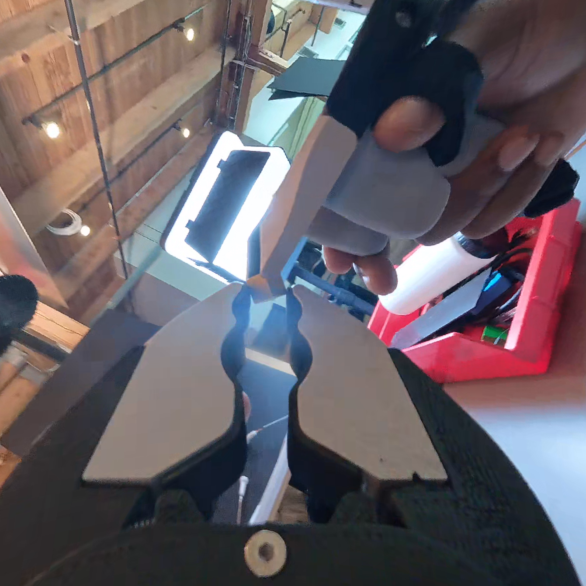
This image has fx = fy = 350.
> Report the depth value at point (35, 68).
2678 millimetres.
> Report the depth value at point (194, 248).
514 millimetres.
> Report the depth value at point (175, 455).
63 millimetres.
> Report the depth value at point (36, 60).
2665 millimetres.
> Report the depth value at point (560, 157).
163 millimetres.
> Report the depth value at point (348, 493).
60 millimetres.
